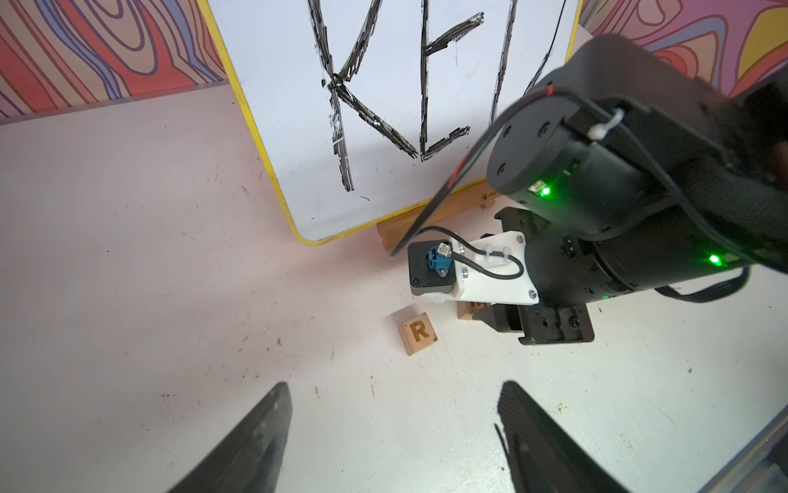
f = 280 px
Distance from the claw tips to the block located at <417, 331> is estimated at 200mm.
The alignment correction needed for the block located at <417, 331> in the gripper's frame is 23mm to the right and 120mm down.
